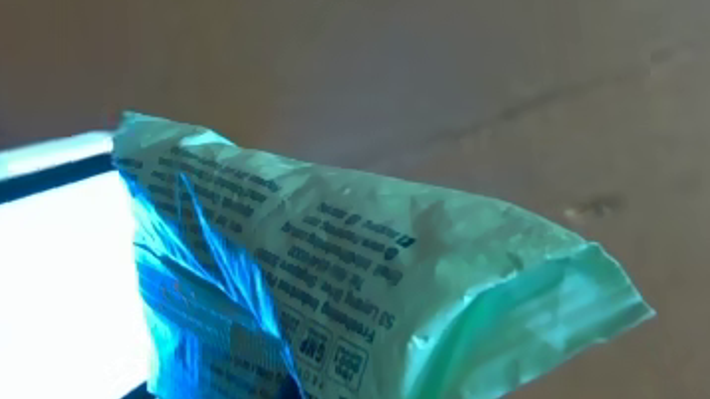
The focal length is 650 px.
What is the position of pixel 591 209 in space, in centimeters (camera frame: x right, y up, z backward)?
(9.3, -0.4, -24.8)

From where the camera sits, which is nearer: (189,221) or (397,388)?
(397,388)

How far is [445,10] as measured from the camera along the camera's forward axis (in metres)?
0.24

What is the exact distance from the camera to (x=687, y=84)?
0.766ft

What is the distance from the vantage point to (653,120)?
0.24 metres

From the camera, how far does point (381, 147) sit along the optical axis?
0.26 meters

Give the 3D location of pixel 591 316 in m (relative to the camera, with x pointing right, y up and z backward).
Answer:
(0.029, -0.014, -0.079)

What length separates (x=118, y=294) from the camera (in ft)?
0.63

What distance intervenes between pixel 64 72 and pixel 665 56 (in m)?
0.24

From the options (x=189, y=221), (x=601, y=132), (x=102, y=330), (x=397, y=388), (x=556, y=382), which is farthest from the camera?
(x=556, y=382)

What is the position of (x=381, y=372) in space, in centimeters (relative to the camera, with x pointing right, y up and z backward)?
(0.3, -2.0, -7.5)

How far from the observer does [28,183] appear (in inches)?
7.15

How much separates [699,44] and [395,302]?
8.18 inches

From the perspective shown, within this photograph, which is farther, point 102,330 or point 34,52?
point 34,52

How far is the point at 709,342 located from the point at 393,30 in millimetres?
175

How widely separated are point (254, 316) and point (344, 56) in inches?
6.75

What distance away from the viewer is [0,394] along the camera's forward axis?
157 millimetres

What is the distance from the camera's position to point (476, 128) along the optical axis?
0.25m

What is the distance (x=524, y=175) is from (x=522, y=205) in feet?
0.04

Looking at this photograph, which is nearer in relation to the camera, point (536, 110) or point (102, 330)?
point (102, 330)

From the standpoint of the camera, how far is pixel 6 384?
0.16 meters

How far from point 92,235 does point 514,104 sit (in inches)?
6.13

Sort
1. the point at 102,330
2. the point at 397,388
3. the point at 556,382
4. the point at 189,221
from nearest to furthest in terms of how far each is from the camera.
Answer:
the point at 397,388 < the point at 189,221 < the point at 102,330 < the point at 556,382
